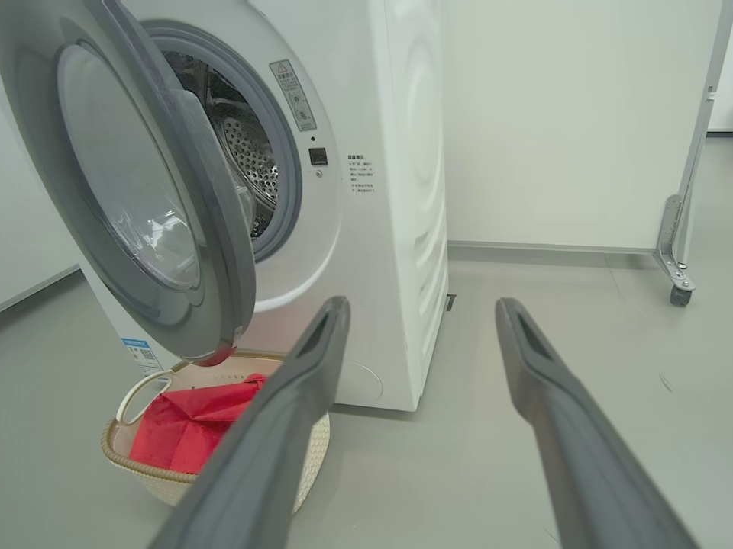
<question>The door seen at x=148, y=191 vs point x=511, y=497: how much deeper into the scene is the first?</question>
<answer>4.7 in</answer>
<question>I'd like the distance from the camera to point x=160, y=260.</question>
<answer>24.7 in</answer>
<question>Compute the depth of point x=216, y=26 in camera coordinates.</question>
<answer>18.4 in</answer>
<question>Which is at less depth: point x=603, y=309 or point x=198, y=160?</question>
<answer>Point x=198, y=160</answer>
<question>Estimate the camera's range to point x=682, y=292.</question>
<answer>32.0 in</answer>
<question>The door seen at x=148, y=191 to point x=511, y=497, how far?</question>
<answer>28.0 in</answer>
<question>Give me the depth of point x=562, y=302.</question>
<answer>36.6 in</answer>
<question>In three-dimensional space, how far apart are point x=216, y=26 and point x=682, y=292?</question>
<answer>41.0 in</answer>
